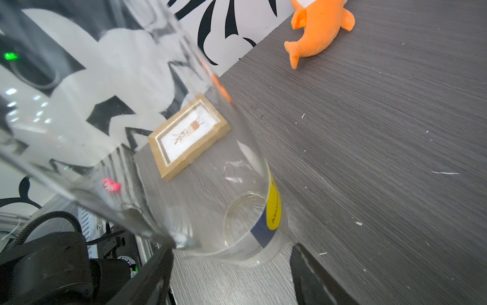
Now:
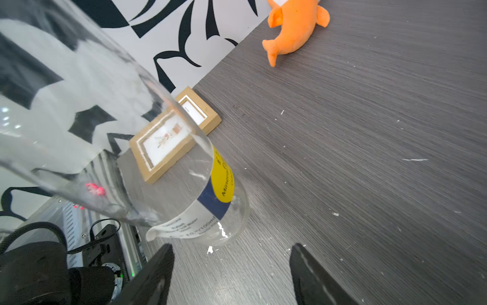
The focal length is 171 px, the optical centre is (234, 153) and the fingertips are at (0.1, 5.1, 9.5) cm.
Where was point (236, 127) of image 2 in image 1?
[254, 128]
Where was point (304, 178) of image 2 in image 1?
[326, 184]
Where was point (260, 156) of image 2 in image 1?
[279, 159]
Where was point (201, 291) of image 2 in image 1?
[217, 291]
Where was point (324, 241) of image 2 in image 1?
[346, 250]
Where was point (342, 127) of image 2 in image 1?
[367, 134]
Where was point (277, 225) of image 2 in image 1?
[297, 230]
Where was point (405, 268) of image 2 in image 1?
[433, 284]
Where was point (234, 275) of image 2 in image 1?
[251, 278]
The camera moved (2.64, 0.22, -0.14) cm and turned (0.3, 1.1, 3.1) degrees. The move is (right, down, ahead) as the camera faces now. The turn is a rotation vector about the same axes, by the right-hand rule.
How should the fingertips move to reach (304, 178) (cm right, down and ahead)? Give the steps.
Match in image 1: (326, 184)
Lens distortion: small
Corrected for the turn = (326, 184) rotated by (-0.3, -1.1, -3.1) degrees = (323, 180)
Disparity in x = 323 - 304 = 19 px
Pixels from centre = 323 - 234 = 89 px
Depth = (focal length * move right - pixels from centre * move ahead) / disparity = (171 * 2.64 - 89 * (-0.14)) / 19 = (451.44 - (-12.46)) / 19 = 463.9 / 19 = 24.4 cm
Right of the camera ~ 10.0 cm
Down from the camera ~ 3.3 cm
Offset = (right, down, depth) - fingertips = (10.0, 3.3, 24.4) - (0.1, 5.1, 9.5) = (9.9, -1.8, 14.9) cm
Between the fingers? no
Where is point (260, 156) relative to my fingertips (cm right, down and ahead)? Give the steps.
Match in image 1: (279, 159)
Lens distortion: small
Corrected for the turn = (279, 159) rotated by (-0.3, -1.1, -3.1) degrees = (276, 158)
Disparity in x = 276 - 260 = 16 px
Pixels from centre = 276 - 234 = 42 px
Depth = (focal length * move right - pixels from centre * move ahead) / disparity = (171 * 2.64 - 42 * (-0.14)) / 16 = (451.44 - (-5.88)) / 16 = 457.32 / 16 = 28.6 cm
Right of the camera = (x - centre x) * depth / focal length = (260 - 234) * 28.6 / 171 = 4.3 cm
Down from the camera = (y - centre y) * depth / focal length = (156 - 153) * 28.6 / 171 = 0.5 cm
Offset = (right, down, depth) - fingertips = (4.3, 0.5, 28.6) - (0.1, 5.1, 9.5) = (4.2, -4.6, 19.1) cm
Between the fingers? no
